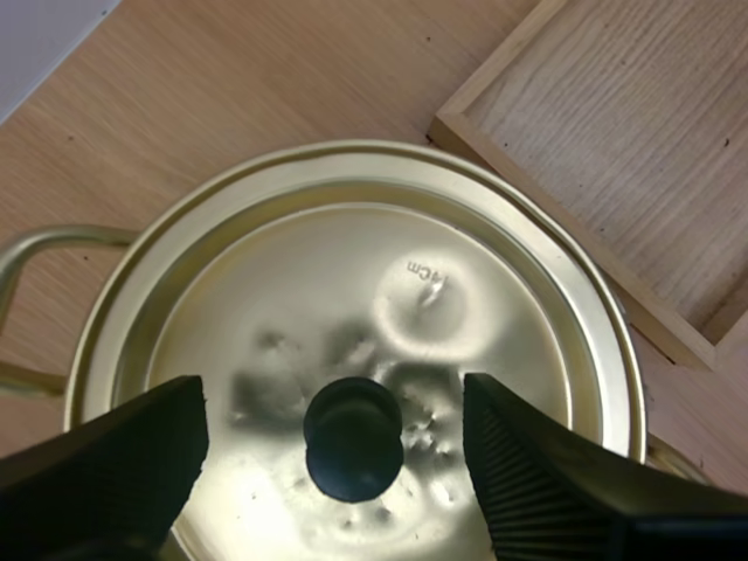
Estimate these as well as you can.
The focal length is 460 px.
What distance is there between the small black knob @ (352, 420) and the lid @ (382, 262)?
The segment joining the small black knob @ (352, 420) and the lid @ (382, 262) has a length of 2.0 in.
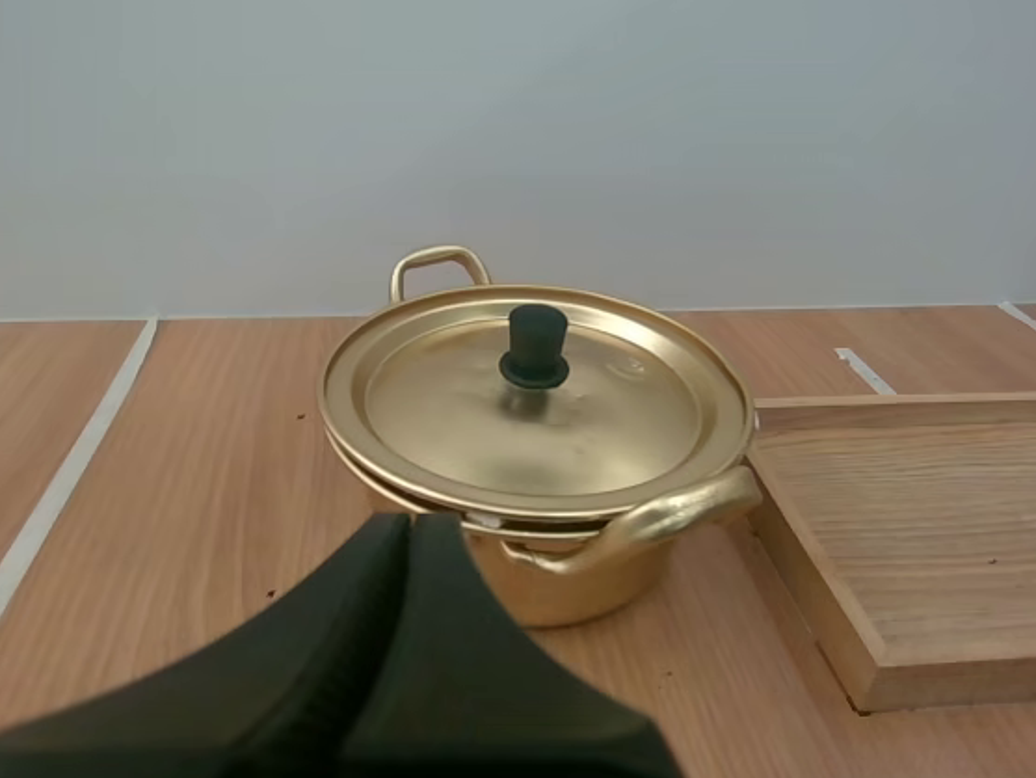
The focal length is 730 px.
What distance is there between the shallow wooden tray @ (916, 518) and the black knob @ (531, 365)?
The segment joining the shallow wooden tray @ (916, 518) and the black knob @ (531, 365) has a length of 7.7 in.
